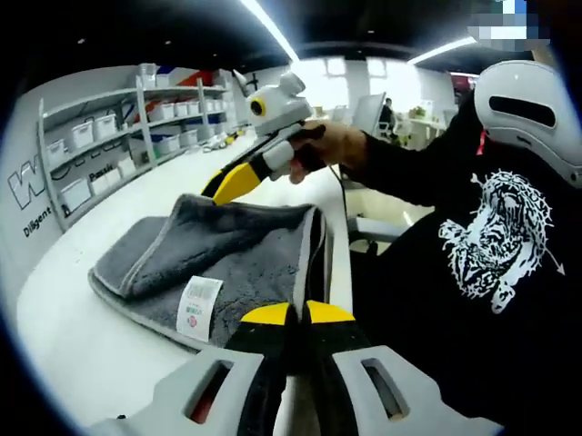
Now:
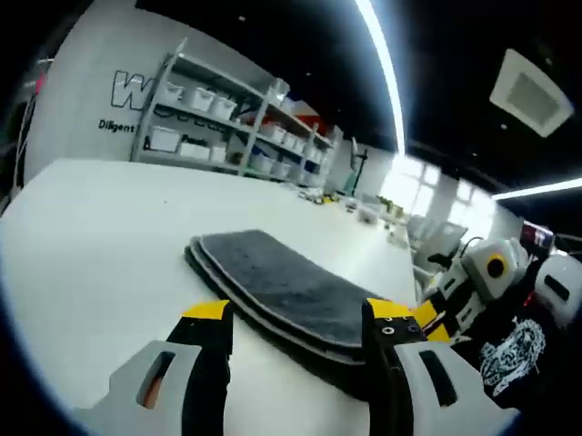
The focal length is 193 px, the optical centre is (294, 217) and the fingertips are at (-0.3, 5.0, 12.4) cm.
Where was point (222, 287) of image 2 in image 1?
[116, 306]
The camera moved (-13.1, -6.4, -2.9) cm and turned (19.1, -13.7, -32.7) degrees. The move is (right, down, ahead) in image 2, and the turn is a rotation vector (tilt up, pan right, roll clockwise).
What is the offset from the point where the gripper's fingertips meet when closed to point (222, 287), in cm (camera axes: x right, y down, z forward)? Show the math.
Same point in image 1: (116, 306)
Lens distortion: too large to triangulate
Estimated depth ≈ 20.6 cm
Right of the camera ≈ -8.6 cm
Down from the camera ≈ 8.3 cm
Offset = (right, down, depth) - fingertips = (-8.6, 8.3, 20.6) - (-0.3, 5.0, 12.4) = (-8.3, 3.3, 8.2) cm
Between the fingers? no
